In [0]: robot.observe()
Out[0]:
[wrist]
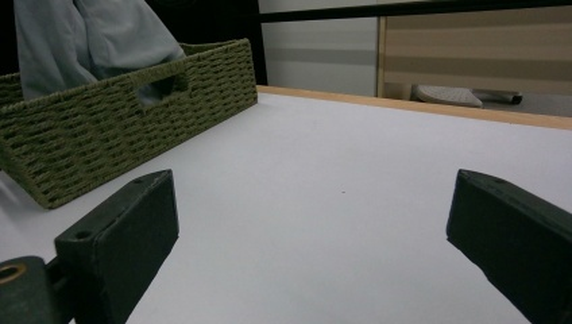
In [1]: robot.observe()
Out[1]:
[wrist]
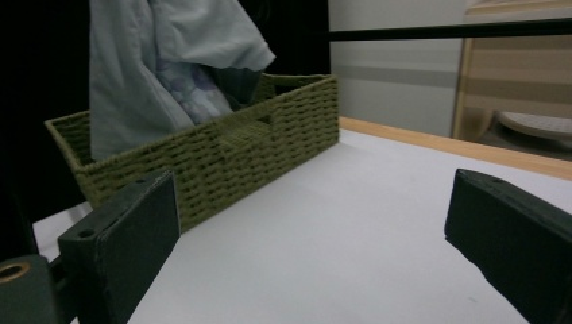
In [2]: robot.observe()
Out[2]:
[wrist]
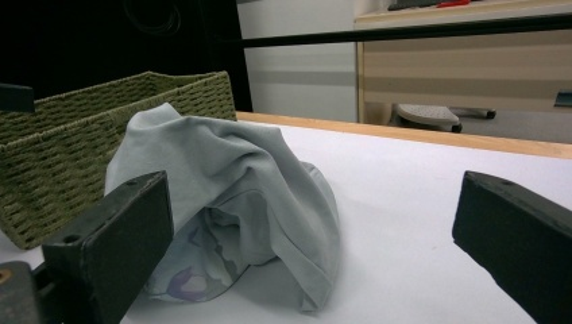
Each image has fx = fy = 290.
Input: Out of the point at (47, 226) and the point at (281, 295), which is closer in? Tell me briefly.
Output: The point at (281, 295) is closer to the camera.
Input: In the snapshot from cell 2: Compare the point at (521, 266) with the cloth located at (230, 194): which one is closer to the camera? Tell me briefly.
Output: The point at (521, 266), by the look of it.
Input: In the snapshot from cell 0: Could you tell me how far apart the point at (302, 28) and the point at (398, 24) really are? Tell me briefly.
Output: That's roughly 52.4 cm.
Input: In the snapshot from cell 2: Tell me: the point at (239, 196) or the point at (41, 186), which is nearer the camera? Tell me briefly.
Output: Going with the point at (239, 196).
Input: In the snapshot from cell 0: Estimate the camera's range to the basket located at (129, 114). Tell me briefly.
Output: That's 38.1 cm.
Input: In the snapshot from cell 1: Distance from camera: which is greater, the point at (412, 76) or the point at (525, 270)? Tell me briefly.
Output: The point at (412, 76), by depth.
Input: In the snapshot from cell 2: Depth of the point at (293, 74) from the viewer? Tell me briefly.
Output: Maybe 173.8 cm.
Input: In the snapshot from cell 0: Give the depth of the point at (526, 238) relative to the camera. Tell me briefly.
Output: The point at (526, 238) sits about 7.1 cm away.
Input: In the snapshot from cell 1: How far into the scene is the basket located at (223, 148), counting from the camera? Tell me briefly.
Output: About 36.8 cm from the camera.
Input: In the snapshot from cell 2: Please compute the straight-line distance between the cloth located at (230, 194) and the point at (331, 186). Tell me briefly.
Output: Looks like 17.9 cm.
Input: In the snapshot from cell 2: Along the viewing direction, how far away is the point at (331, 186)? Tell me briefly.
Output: Approximately 37.1 cm.
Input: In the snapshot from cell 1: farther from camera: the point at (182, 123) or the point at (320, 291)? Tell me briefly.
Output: The point at (182, 123) is more distant.
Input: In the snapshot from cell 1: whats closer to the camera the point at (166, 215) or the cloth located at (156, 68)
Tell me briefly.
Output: That would be the point at (166, 215).
